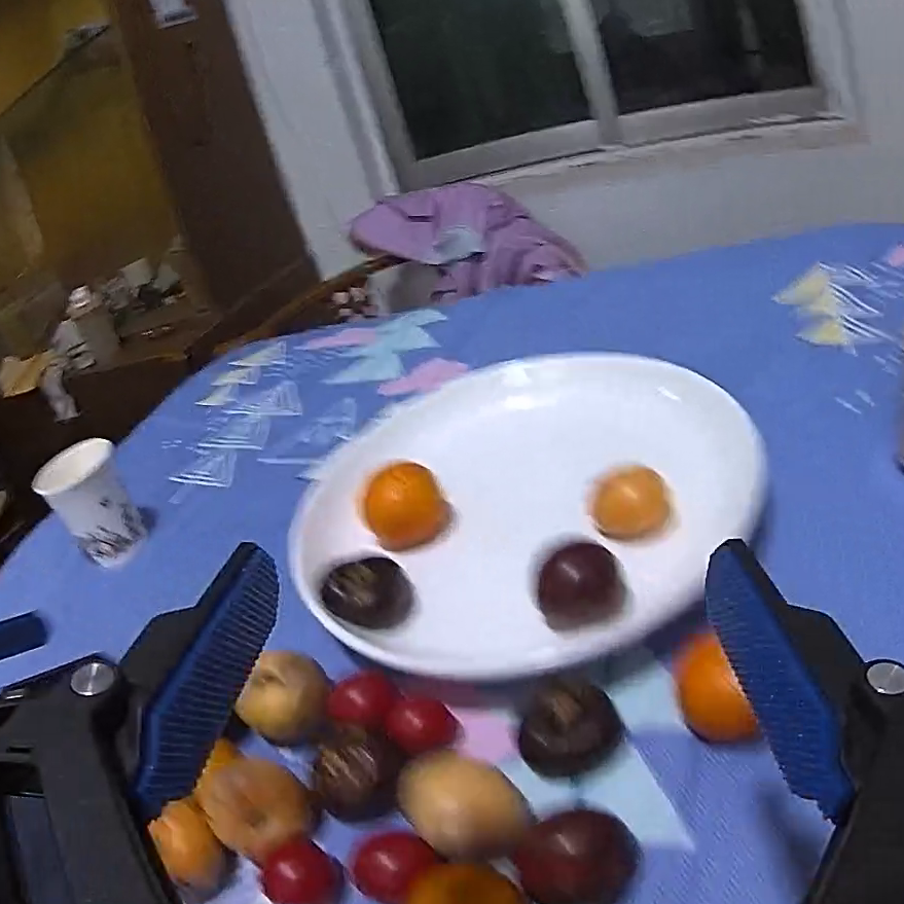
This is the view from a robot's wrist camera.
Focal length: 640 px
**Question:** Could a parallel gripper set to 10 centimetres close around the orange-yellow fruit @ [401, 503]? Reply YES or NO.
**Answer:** YES

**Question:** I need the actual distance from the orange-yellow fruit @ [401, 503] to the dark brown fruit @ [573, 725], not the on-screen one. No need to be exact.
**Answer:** 16 centimetres

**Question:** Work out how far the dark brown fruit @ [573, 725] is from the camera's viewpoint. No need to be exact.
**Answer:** 21 centimetres

